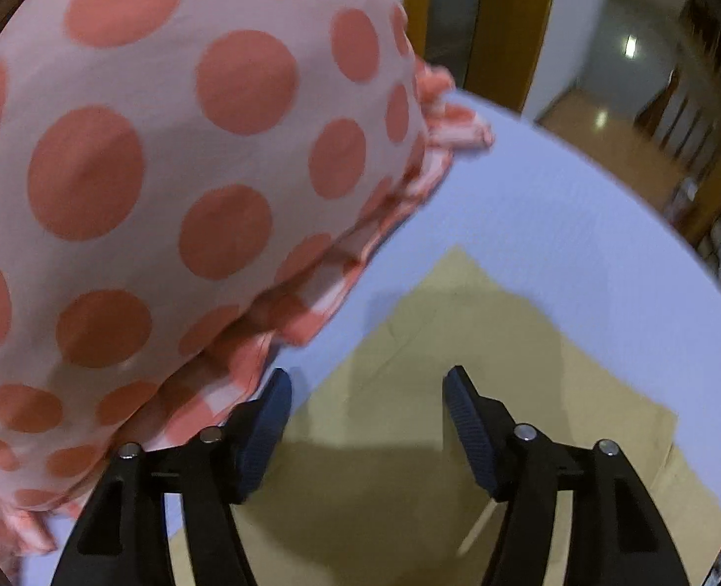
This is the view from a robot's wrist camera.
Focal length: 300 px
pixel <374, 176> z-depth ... 14 centimetres
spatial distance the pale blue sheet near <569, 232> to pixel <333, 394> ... 18 centimetres
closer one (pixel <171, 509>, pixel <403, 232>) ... pixel <171, 509>
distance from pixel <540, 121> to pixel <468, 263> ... 210 centimetres
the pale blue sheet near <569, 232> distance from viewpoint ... 17 centimetres
